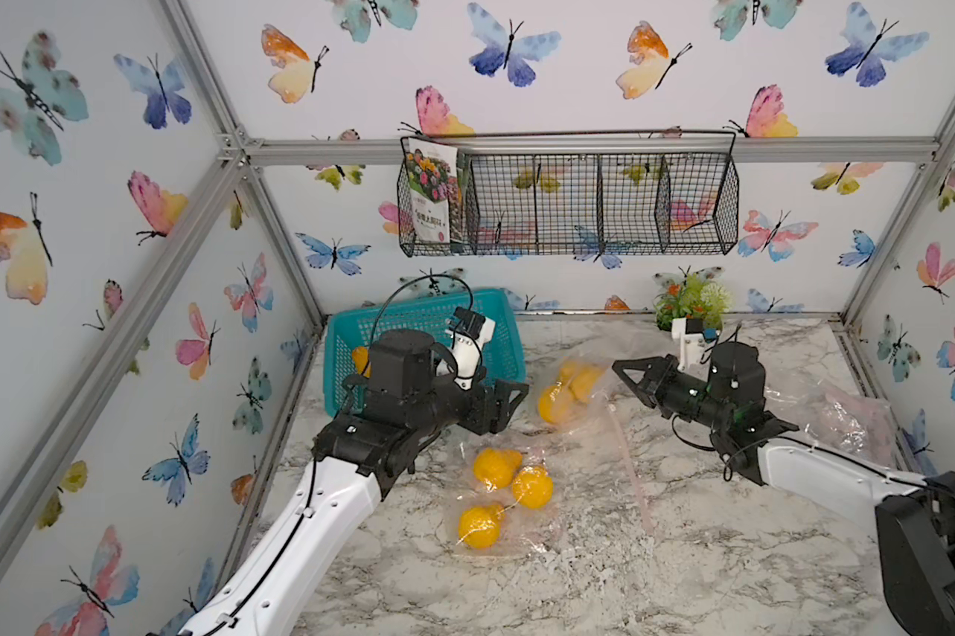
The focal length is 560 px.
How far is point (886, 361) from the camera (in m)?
1.15
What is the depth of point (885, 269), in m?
1.13
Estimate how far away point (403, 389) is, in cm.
57.6
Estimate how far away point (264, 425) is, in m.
1.08
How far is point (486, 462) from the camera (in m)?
0.95
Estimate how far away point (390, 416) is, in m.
0.58
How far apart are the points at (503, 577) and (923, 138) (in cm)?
100.8
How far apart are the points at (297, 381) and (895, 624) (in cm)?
111.0
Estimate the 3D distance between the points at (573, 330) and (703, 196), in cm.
38.3
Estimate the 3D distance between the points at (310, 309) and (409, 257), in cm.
38.7
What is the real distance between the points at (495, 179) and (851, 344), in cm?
84.5
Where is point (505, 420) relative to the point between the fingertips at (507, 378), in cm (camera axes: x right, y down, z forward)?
0.5, 5.2, -7.3
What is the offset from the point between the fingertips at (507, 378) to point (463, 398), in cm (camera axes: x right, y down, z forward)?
-4.4, 2.3, -10.1
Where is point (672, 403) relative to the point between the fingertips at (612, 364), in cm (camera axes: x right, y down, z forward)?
7.5, 5.4, -7.7
